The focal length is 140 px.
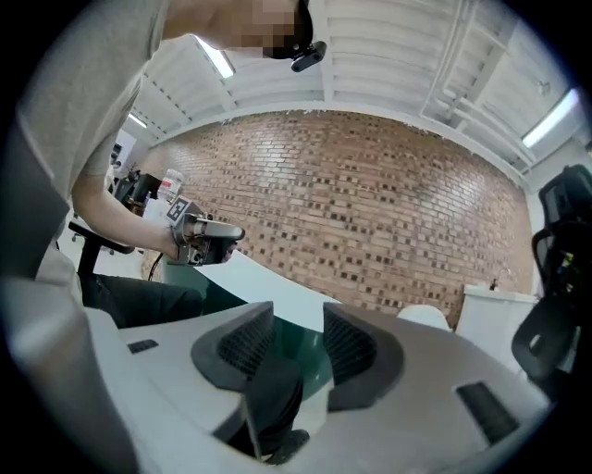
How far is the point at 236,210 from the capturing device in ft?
4.33

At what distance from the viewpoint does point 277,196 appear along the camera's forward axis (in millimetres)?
1235

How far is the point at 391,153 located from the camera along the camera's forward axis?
106.9 cm

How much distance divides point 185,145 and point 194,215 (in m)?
3.07

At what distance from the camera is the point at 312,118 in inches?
53.41

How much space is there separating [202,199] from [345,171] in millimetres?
1638

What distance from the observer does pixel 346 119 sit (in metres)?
1.25

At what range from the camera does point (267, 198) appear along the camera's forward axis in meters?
1.26

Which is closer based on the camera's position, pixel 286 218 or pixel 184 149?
pixel 286 218

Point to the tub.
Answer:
(267, 282)

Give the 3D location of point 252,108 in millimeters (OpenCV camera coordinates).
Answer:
(-666, -1952, 1645)

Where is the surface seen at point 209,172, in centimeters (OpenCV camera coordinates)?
(-113.9, -82.8, 156.2)

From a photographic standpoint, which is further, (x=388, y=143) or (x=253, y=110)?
(x=253, y=110)

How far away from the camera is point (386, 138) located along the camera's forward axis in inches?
43.65

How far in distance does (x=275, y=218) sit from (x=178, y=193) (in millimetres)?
1706

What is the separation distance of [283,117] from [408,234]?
1.92 m

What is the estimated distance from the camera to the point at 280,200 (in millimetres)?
1221
